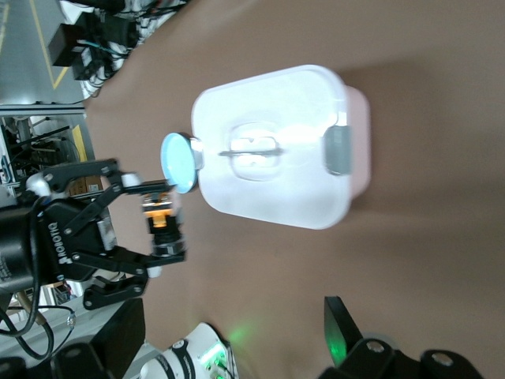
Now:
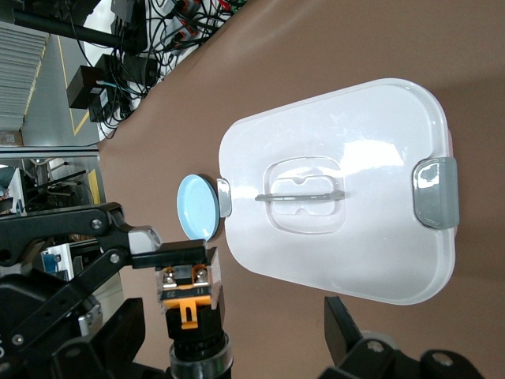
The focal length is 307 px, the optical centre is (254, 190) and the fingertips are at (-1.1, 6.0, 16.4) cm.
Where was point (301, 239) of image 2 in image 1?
[253, 185]
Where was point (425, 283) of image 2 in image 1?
[330, 214]
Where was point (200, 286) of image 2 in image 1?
[164, 204]
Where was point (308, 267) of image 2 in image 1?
[258, 205]
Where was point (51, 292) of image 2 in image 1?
[82, 207]
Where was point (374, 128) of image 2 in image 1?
[300, 102]
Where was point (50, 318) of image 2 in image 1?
[84, 220]
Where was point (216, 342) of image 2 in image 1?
[175, 235]
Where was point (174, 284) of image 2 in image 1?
[151, 203]
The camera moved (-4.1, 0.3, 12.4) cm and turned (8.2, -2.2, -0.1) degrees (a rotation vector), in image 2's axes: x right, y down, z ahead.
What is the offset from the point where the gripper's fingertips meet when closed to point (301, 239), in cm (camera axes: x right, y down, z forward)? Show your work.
Match in image 1: (253, 185)
Lens distortion: small
Without the rotation = (253, 185) rotated by (-8.2, 2.2, 0.1) degrees = (265, 229)
Parallax in x = 265 - 301 = -36 px
Pixels from centre = 265 - 254 = 11 px
Depth = (focal length * move right - pixels from centre * move ahead) / parallax = (307 * (-4.1) - 11 * 12.4) / (-36) = (-1258.7 - 136.4) / (-36) = -1395.1 / (-36) = 38.8 cm
Right of the camera = (x - centre x) * depth / focal length = (301 - 254) * 38.8 / 307 = 5.9 cm
Down from the camera = (y - centre y) * depth / focal length = (239 - 190) * 38.8 / 307 = 6.2 cm
From the fingertips = (right, down, depth) - fingertips = (5.9, 6.2, 38.8) - (-1.1, 6.0, 16.4) = (7.0, 0.2, 22.4) cm
Between the fingers? no
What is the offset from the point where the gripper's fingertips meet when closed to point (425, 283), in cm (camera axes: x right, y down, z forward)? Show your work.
Match in image 1: (330, 214)
Lens distortion: small
Without the rotation = (330, 214) rotated by (-8.2, 2.2, 0.1) degrees = (344, 260)
Parallax in x = 344 - 425 = -81 px
Pixels from centre = 344 - 254 = 90 px
Depth = (focal length * move right - pixels from centre * move ahead) / parallax = (307 * (-4.1) - 90 * 12.4) / (-81) = (-1258.7 - 1116) / (-81) = -2374.7 / (-81) = 29.3 cm
Right of the camera ~ 16.5 cm
Down from the camera ~ 9.0 cm
From the fingertips = (right, down, depth) - fingertips = (16.5, 9.0, 29.3) - (-1.1, 6.0, 16.4) = (17.6, 3.0, 12.9) cm
Between the fingers? no
